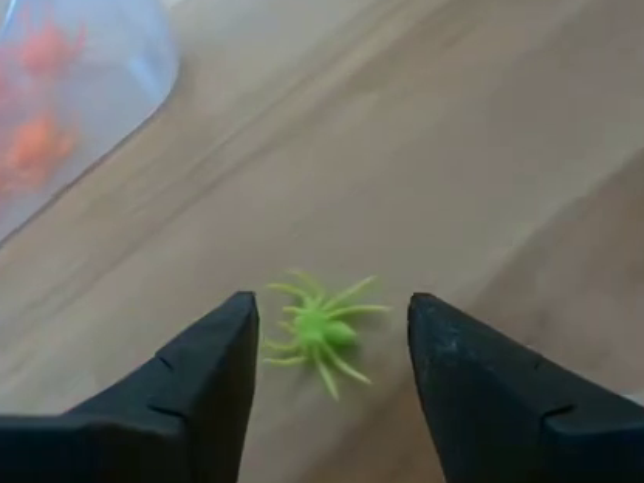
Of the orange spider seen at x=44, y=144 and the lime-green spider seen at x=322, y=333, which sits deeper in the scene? the orange spider
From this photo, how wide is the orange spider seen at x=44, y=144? 22 millimeters
